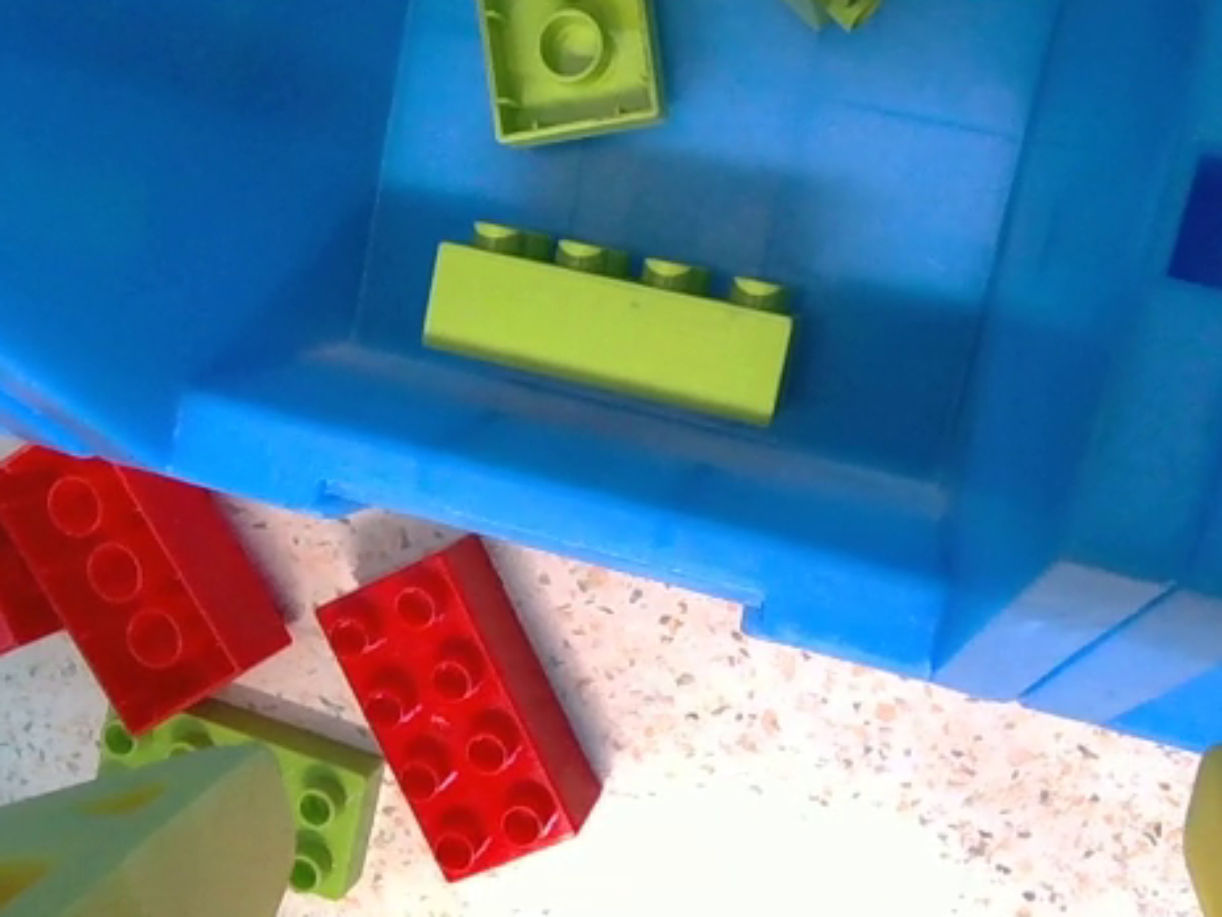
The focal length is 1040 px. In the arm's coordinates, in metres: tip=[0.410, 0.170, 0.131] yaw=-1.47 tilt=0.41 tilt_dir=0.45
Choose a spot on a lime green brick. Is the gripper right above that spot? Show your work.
Lime green brick: at (572, 317)
Where the gripper would land: (794, 613)
Offset right in the picture ≈ -0.040 m
Offset up in the picture ≈ 0.045 m
Picture right, in the arm's axes = (cos(yaw), sin(yaw)) = (cos(-1.47), sin(-1.47)) = (0.101, -0.995)
Picture up, in the arm's axes = (-sin(yaw), cos(yaw)) = (0.995, 0.101)
Move = offset right · picture right + offset up · picture up = -0.040 · (0.101, -0.995) + 0.045 · (0.995, 0.101) = (0.041, 0.044) m
New position = tip + move = (0.410, 0.170) + (0.041, 0.044) = (0.451, 0.214) m
Length of the move = √(0.041² + 0.044²) = 0.060 m
Lined up (within 0.02 m)? 0.060 ≥ 0.02, so no
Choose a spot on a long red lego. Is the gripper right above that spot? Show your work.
Long red lego: at (472, 731)
Where the gripper would land: (794, 613)
Offset right in the picture ≈ -0.068 m
Offset up in the picture ≈ -0.037 m
Picture right, in the arm's axes = (cos(yaw), sin(yaw)) = (cos(-1.47), sin(-1.47)) = (0.101, -0.995)
Picture up, in the arm's axes = (-sin(yaw), cos(yaw)) = (0.995, 0.101)
Move = offset right · picture right + offset up · picture up = -0.068 · (0.101, -0.995) + (-0.037) · (0.995, 0.101) = (-0.044, 0.064) m
New position = tip + move = (0.410, 0.170) + (-0.044, 0.064) = (0.366, 0.234) m
Length of the move = √((-0.044)² + 0.064²) = 0.078 m
Lined up (within 0.02 m)? 0.078 ≥ 0.02, so no
